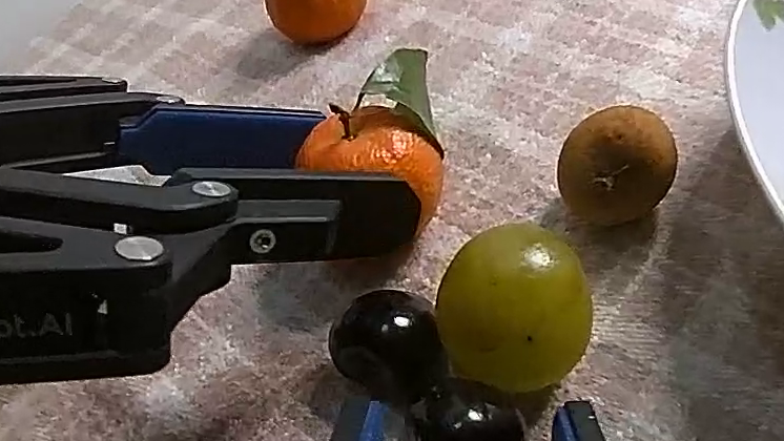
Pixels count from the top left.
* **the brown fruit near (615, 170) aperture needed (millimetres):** 28
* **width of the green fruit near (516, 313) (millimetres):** 30
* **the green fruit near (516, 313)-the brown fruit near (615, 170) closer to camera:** green fruit
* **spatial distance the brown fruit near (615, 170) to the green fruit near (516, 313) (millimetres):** 44
